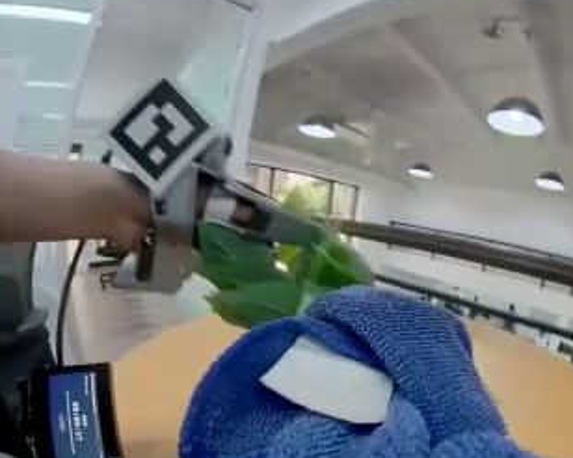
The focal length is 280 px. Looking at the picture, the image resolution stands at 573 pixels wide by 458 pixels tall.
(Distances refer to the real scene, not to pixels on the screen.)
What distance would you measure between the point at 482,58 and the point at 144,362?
475.6cm

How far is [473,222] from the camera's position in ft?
18.425

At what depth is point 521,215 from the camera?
471.6cm

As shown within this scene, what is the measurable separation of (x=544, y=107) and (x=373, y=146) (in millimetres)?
3058

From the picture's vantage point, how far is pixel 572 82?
267.5cm

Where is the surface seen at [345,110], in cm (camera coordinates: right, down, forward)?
(97.4, -225.6, 533.8)

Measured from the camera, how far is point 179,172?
208 mm

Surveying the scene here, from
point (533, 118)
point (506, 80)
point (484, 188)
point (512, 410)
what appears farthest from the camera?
point (484, 188)

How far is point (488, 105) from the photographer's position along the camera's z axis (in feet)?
13.908

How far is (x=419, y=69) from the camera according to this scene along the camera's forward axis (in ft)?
12.900

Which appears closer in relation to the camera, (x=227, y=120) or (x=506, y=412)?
(x=506, y=412)

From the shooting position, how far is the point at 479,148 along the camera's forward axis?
544.6 cm

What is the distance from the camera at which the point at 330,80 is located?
4831 millimetres

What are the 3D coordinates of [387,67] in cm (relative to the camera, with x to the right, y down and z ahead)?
(135.6, -257.5, 412.6)

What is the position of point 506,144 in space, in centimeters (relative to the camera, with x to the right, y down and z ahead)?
(449.0, -216.6, 492.6)

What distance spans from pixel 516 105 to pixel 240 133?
218.0cm

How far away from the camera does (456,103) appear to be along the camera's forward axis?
14.605 ft

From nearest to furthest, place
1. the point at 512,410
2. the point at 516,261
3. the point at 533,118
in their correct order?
1. the point at 512,410
2. the point at 516,261
3. the point at 533,118

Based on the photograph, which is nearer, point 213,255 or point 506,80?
point 213,255

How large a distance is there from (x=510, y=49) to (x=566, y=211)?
364.3 centimetres

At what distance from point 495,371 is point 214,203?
0.581 m

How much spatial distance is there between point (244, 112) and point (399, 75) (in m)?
3.442

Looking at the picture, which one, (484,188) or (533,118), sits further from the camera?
(484,188)
